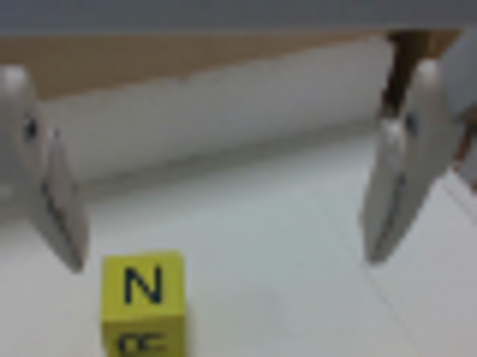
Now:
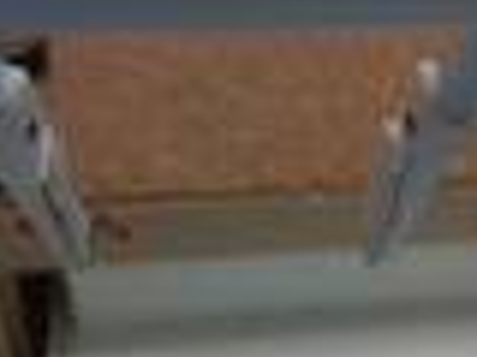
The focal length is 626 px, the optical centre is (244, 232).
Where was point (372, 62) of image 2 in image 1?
out of view
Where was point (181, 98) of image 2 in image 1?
out of view
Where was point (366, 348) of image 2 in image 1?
[234, 179]
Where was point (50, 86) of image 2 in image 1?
out of view
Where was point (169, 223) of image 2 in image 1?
out of view
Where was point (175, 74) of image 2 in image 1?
out of view
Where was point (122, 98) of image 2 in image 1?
out of view
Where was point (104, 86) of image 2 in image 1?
out of view
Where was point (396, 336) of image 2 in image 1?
[262, 163]
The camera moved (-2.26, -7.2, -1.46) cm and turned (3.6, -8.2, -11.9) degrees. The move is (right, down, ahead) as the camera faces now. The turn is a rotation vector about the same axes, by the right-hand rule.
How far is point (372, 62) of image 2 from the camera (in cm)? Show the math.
Same point in image 1: out of view, so can't triangulate
Estimated depth ≈ 37.2 cm
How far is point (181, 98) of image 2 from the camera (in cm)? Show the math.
Same point in image 1: out of view, so can't triangulate
Estimated depth ≈ 33.9 cm
